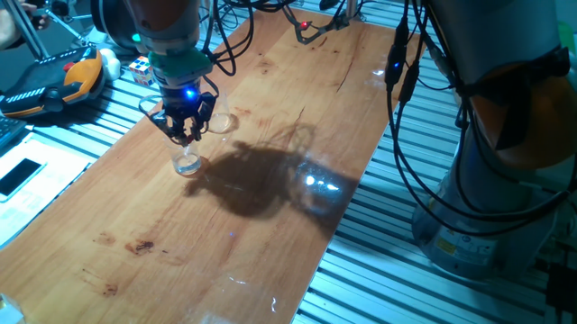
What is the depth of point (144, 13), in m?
0.619
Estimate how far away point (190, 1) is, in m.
0.631
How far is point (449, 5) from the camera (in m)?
0.462
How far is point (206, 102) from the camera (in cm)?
85.6
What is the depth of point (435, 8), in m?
0.481
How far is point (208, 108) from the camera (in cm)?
86.0
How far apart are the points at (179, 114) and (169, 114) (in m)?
0.020
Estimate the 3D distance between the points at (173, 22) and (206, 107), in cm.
24.7
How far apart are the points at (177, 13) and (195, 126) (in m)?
0.296
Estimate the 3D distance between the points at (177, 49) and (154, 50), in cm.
3.8
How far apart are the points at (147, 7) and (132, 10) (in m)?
0.035
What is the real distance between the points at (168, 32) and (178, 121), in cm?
21.7
